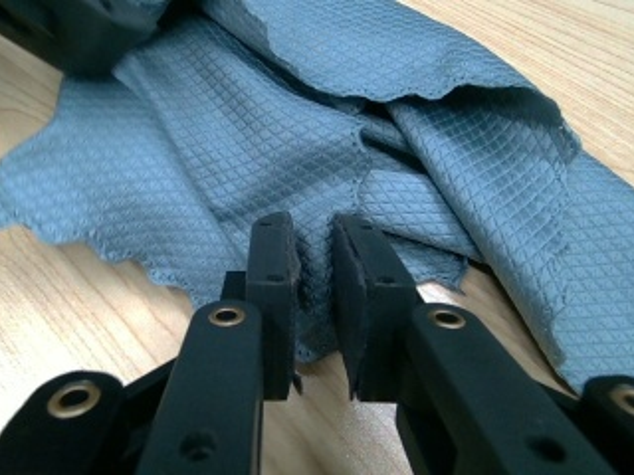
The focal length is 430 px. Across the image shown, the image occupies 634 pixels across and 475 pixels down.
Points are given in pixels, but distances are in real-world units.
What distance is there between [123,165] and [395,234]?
0.07 metres

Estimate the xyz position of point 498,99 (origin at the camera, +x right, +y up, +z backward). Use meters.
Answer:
(0.043, 0.033, -0.107)

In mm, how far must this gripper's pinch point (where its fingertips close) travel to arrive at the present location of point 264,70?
53

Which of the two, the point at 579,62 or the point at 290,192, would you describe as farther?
the point at 579,62

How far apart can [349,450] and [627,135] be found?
5.40 inches

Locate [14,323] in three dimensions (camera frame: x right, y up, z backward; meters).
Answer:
(-0.075, -0.022, -0.100)

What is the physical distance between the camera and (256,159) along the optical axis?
0.10 m

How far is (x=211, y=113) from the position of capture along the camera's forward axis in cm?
10.9

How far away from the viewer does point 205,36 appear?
0.12 m

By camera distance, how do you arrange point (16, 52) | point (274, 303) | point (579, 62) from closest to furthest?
point (274, 303) < point (16, 52) < point (579, 62)

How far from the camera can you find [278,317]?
2.62 inches

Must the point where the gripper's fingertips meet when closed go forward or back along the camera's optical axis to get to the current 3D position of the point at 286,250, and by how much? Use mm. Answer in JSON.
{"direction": "back", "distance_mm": 36}

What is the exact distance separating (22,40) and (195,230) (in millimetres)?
58

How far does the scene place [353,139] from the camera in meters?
0.10

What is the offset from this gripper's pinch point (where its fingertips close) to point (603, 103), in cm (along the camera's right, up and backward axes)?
(10.1, 5.3, -4.7)

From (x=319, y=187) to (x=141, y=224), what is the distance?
0.139 ft

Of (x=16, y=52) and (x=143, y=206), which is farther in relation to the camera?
(x=16, y=52)

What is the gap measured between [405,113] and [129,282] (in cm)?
8.2

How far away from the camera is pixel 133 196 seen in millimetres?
93

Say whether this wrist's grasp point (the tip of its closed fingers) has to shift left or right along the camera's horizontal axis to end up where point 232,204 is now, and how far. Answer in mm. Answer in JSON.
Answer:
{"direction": "left", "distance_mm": 19}

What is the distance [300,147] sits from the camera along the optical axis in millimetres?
102

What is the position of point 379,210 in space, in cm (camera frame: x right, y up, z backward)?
(1.5, 0.6, -10.5)

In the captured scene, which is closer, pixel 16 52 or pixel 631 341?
pixel 631 341

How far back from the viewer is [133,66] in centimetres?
11.2

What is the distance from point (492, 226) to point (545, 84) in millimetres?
93

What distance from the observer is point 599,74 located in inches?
6.60

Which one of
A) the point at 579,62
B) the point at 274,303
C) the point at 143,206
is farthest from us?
the point at 579,62
